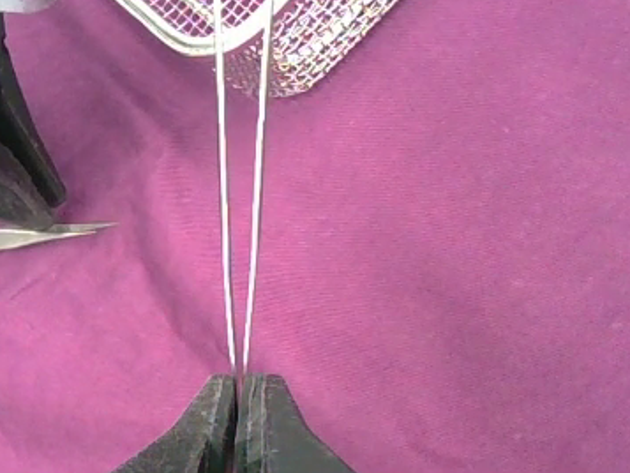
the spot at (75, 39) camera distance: 33.5cm.
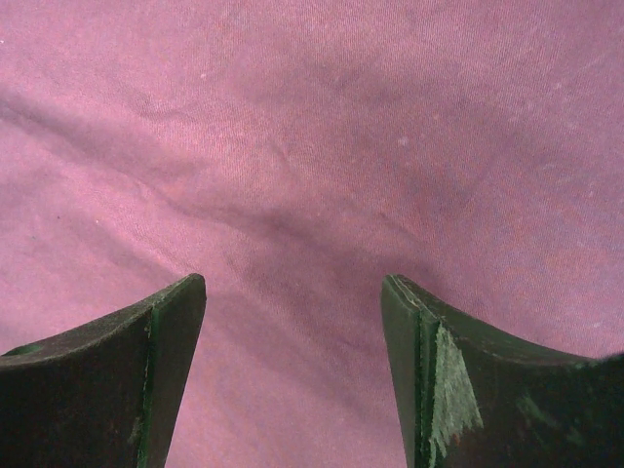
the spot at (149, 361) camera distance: 9.5cm.
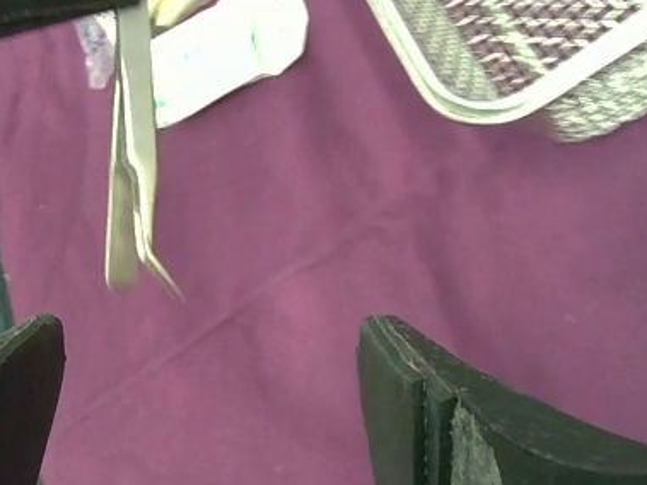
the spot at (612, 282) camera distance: 23.0cm.
